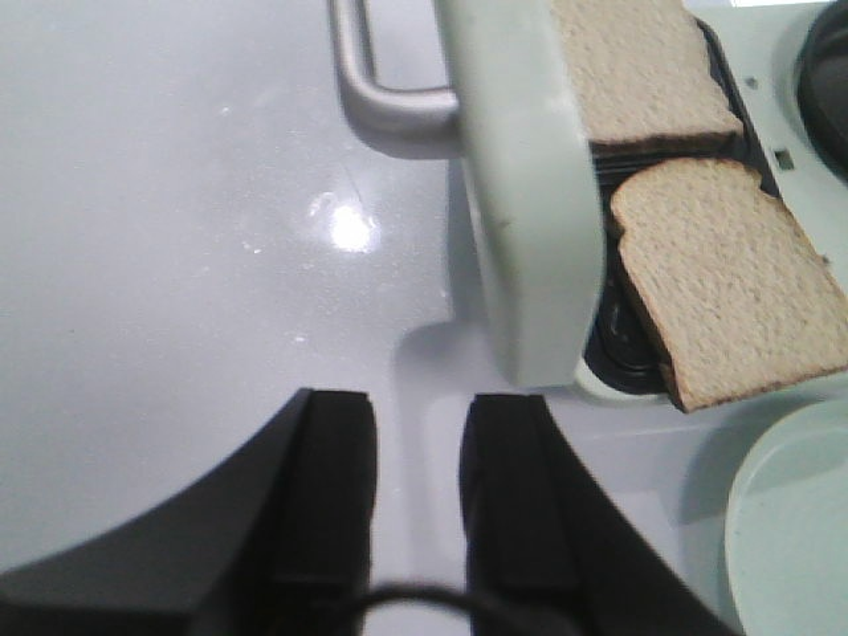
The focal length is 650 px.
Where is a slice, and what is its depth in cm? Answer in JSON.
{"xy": [743, 308], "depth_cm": 35.0}
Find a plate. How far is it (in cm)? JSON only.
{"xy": [787, 509], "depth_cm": 36.9}
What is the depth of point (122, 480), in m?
0.374
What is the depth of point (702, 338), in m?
0.342
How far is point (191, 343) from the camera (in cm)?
40.8
